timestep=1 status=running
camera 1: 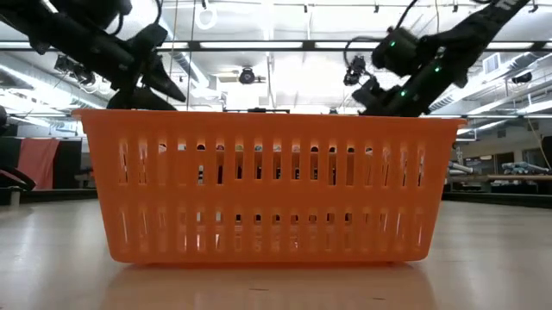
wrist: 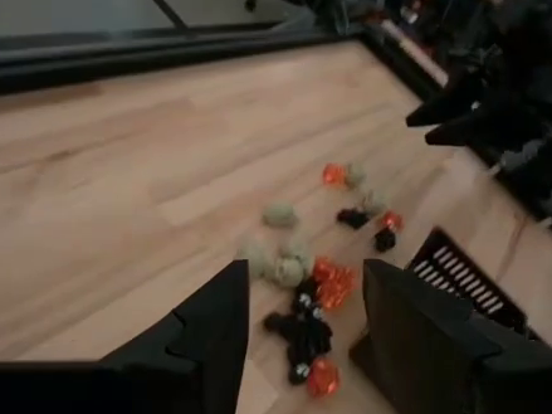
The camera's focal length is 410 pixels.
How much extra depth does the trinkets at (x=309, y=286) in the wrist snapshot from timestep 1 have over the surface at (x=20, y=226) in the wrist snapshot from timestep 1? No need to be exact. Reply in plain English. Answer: Something like 3in.
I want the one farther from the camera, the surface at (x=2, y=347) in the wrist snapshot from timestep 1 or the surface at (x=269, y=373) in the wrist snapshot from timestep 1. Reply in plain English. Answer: The more distant is the surface at (x=269, y=373) in the wrist snapshot from timestep 1.
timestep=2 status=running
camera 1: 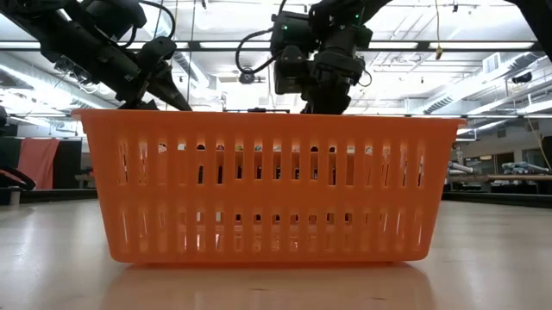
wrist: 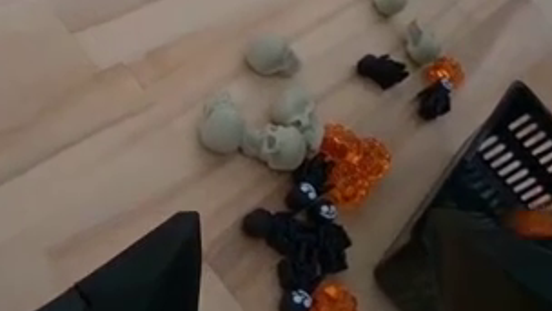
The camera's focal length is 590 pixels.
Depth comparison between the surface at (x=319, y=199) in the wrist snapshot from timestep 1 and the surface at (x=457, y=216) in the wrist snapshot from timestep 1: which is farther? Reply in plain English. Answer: That would be the surface at (x=457, y=216) in the wrist snapshot from timestep 1.
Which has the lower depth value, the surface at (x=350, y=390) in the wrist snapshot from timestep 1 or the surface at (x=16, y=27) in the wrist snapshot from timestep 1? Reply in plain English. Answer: It looks like the surface at (x=350, y=390) in the wrist snapshot from timestep 1 is nearer.
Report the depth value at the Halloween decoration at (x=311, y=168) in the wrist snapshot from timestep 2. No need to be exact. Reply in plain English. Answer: The depth is 12in.
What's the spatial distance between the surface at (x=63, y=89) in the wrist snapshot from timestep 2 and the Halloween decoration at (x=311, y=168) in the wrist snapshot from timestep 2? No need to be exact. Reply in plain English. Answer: 5in
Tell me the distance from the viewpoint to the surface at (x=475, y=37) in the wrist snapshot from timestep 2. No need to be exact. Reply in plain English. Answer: 18in or so.
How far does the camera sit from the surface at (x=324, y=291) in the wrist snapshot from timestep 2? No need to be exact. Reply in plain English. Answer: Roughly 11in.
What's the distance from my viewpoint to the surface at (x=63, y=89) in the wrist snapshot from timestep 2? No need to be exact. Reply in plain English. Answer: Approximately 10in.
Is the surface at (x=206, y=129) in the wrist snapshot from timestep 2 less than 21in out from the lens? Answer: yes
